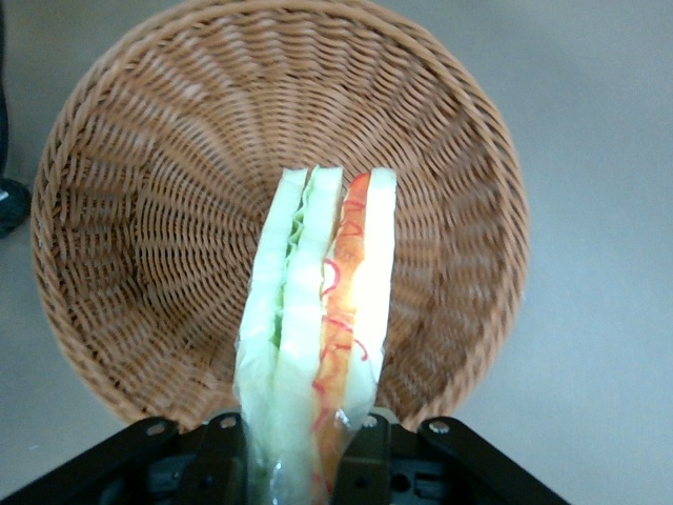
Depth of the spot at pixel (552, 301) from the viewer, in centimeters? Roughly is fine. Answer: The spot at pixel (552, 301) has a depth from the camera of 30 cm.
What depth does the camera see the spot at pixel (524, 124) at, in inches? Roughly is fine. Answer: The spot at pixel (524, 124) appears at a camera distance of 11 in.
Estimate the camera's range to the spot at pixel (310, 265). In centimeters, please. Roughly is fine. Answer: The spot at pixel (310, 265) sits 14 cm from the camera.
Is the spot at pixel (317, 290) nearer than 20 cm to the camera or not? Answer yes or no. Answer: Yes.
